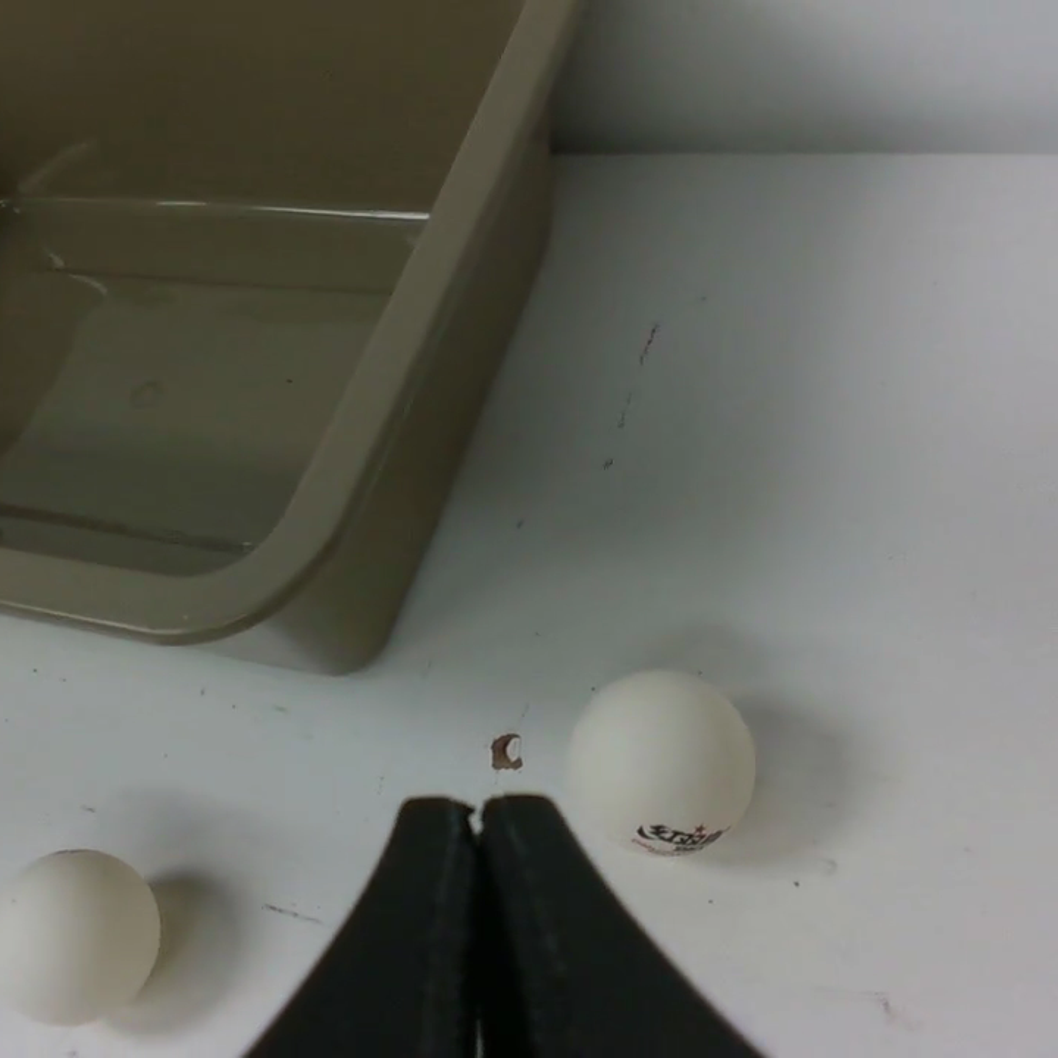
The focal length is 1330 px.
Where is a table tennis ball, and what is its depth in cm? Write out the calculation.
Location: (660, 758)
Opposite edges: (572, 739), (752, 784)
Apparent size = √((752 - 572)² + (784 - 739)²) = 186 px
Real size ≈ 3.9 cm
Distance = focal length · real size / apparent size = 1330 · 3.9 / 186 = 27.9 cm
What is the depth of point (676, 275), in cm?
39.7
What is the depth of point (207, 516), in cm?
40.8
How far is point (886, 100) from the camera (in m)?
0.39
